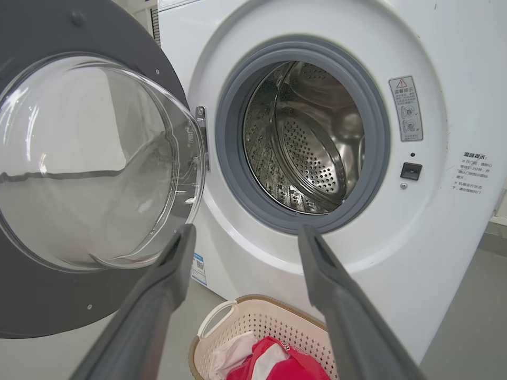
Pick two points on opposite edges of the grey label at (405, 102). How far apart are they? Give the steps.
Actual size: about 8.1 cm
Edge pixels: (400, 77), (414, 140)
Size in pixels = sqrt((414 - 400)^2 + (140 - 77)^2) = 65 px
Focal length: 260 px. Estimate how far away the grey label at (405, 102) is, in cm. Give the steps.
Distance from the camera = focal length * actual size / size in pixels = 260 * 8.1 / 65 = 32.4 cm
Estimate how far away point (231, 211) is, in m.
0.598
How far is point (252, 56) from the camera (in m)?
0.432
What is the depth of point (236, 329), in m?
0.548
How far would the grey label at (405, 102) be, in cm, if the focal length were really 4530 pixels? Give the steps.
Distance from the camera = focal length * actual size / size in pixels = 4530 * 8.1 / 65 = 564.5 cm
